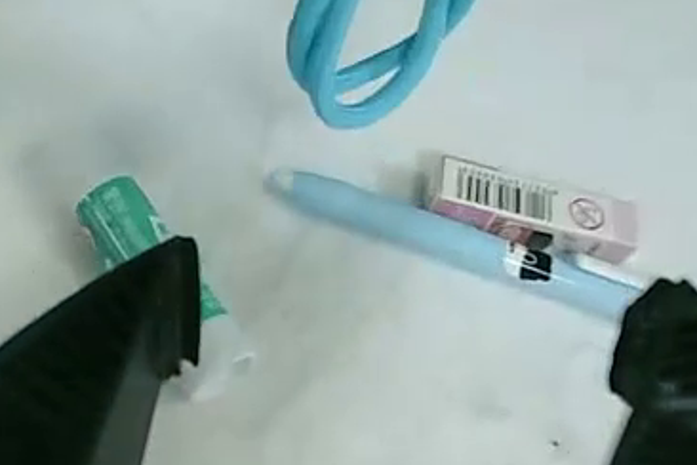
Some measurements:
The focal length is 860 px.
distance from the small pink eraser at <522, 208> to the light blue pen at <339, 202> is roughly 0.054 metres
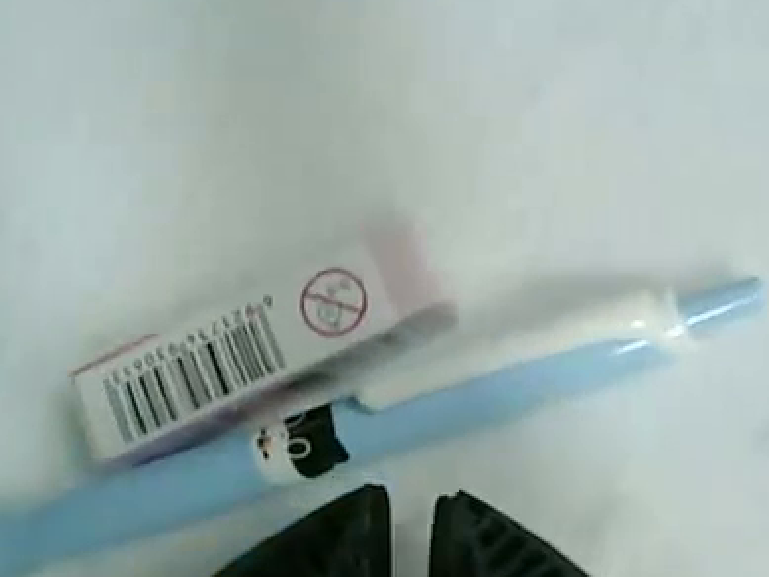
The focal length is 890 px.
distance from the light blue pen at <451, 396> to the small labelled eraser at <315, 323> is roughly 0.025 metres
